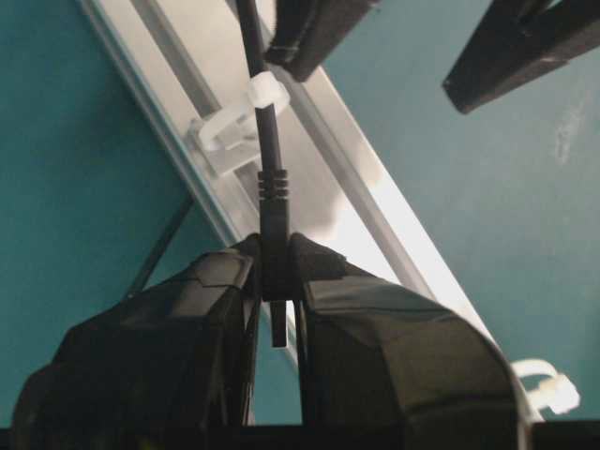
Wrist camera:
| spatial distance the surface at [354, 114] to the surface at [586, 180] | 4.2 inches |
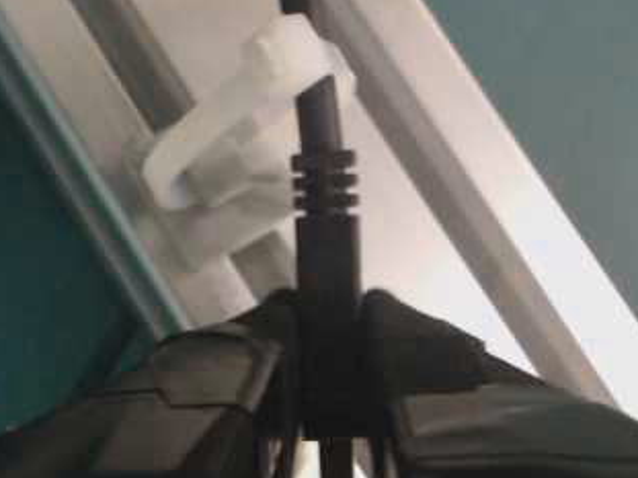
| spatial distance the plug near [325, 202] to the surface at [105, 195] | 1.5 inches |
